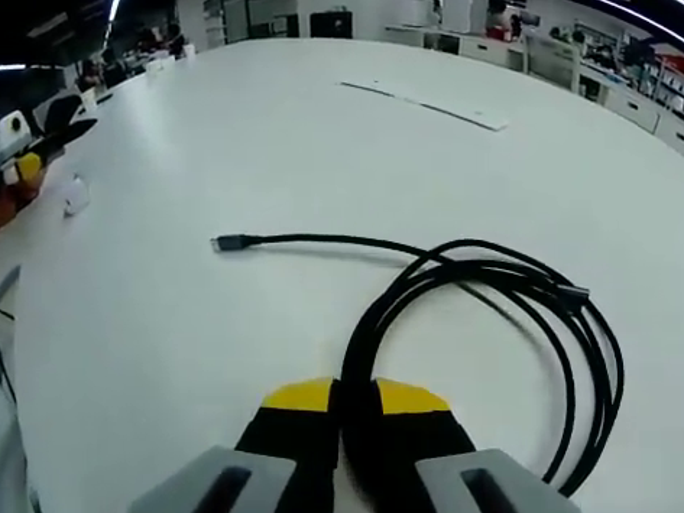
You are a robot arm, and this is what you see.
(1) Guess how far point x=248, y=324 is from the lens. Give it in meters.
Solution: 0.164 meters
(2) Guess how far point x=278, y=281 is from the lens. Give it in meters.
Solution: 0.185 meters
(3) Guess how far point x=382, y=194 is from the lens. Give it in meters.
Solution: 0.244 meters
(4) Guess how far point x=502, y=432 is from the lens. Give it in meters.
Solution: 0.113 meters
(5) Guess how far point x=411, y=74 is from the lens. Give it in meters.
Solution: 0.565 meters
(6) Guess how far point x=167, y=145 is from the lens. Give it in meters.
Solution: 0.360 meters
